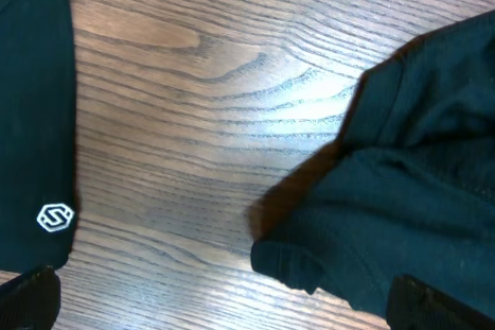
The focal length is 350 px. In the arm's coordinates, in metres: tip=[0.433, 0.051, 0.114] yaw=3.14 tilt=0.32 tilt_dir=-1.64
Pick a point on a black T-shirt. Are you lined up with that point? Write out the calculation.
Black T-shirt: pixel (446, 163)
Spot straight below the gripper: (221, 192)
Error right in the image ≈ 0.126 m
Error up in the image ≈ 0.021 m
Image right, in the arm's axes = (cos(yaw), sin(yaw)) = (cos(3.14), sin(3.14)) = (-1.000, 0.002)
Image up, in the arm's axes = (-sin(yaw), cos(yaw)) = (-0.002, -1.000)
Move = error right * image right + error up * image up = 0.126 * (-1.000, 0.002) + 0.021 * (-0.002, -1.000) = (-0.126, -0.021) m
Goal = tip + move = (0.433, 0.051) + (-0.126, -0.021) = (0.307, 0.030) m
Distance to move = sqrt((-0.126)^2 + (-0.021)^2) = 0.128 m
Lined up (within 0.02 m)? 0.128 >= 0.02, so no
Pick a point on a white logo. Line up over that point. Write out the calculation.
White logo: pixel (55, 219)
Spot straight below the gripper: (221, 192)
Error right in the image ≈ -0.098 m
Error up in the image ≈ -0.013 m
Image right, in the arm's axes = (cos(yaw), sin(yaw)) = (cos(3.14), sin(3.14)) = (-1.000, 0.002)
Image up, in the arm's axes = (-sin(yaw), cos(yaw)) = (-0.002, -1.000)
Move = error right * image right + error up * image up = -0.098 * (-1.000, 0.002) + (-0.013) * (-0.002, -1.000) = (0.098, 0.013) m
Goal = tip + move = (0.433, 0.051) + (0.098, 0.013) = (0.531, 0.064) m
Distance to move = sqrt(0.098^2 + 0.013^2) = 0.099 m
Lined up before the move (within 0.02 m)? 0.099 >= 0.02, so no
